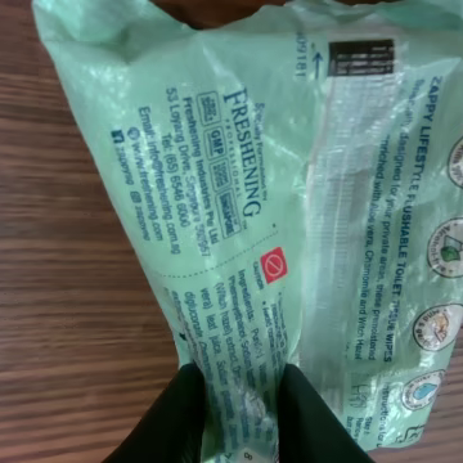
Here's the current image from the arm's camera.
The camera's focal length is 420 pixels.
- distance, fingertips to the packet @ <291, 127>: 2 in
